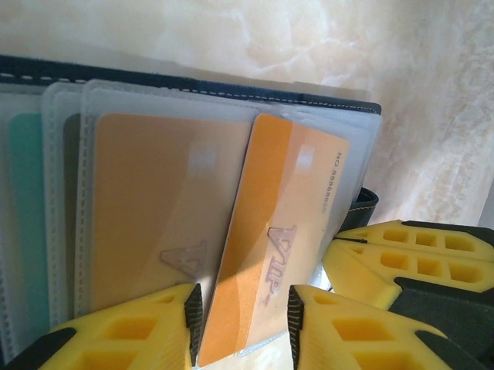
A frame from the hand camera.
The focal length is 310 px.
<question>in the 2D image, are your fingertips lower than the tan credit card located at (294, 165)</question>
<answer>Yes.</answer>
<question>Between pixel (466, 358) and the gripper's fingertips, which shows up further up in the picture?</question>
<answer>In the picture, the gripper's fingertips appear further up.</answer>
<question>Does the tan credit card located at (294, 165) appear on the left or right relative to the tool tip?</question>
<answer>It's right for the tan credit card located at (294, 165).</answer>
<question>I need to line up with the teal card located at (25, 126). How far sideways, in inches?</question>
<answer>About 1.6 in left, I think.</answer>
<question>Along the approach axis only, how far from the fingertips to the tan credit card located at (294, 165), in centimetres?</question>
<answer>Looks like 2.2 cm.</answer>
